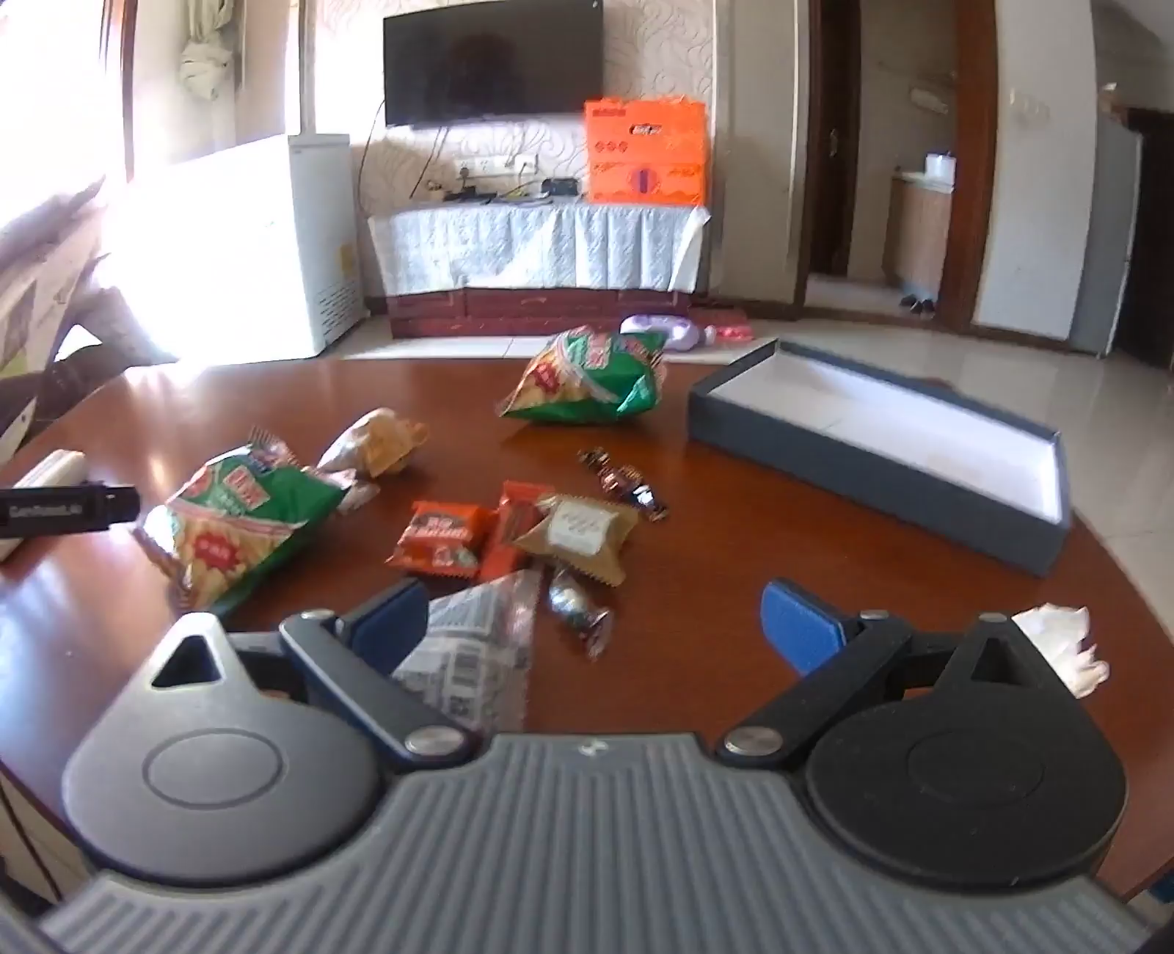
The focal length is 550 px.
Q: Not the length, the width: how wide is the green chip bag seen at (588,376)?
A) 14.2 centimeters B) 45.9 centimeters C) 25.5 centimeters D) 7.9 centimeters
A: D)
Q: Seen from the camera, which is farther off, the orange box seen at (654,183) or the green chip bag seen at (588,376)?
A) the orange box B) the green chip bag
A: A)
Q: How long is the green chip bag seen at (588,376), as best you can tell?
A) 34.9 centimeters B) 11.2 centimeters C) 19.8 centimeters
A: B)
